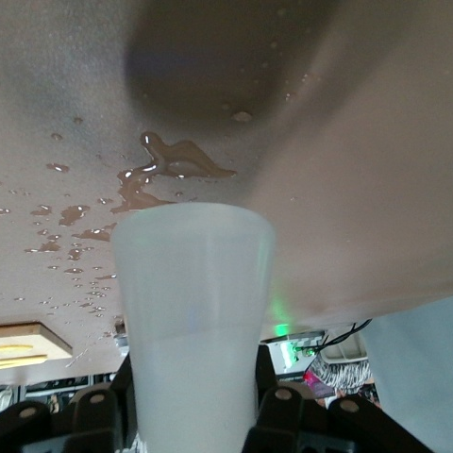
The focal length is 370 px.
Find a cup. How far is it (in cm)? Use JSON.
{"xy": [193, 260], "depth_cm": 12.6}
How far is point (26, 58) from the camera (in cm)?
12.3
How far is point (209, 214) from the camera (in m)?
0.130
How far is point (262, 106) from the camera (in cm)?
16.2
